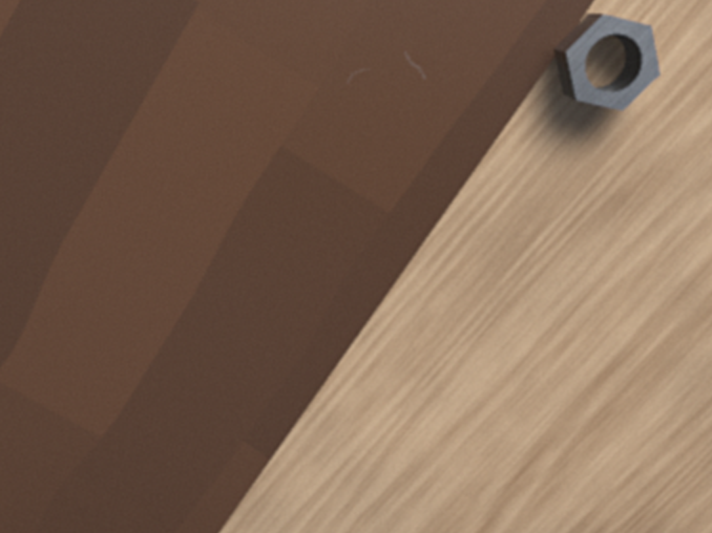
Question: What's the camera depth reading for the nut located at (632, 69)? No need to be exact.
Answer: About 185 mm.

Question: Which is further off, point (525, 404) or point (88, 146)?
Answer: Point (525, 404).

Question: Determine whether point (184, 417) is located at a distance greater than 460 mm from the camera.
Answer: No.

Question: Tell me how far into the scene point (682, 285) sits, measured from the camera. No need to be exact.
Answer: About 210 mm.

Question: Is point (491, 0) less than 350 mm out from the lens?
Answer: Yes.

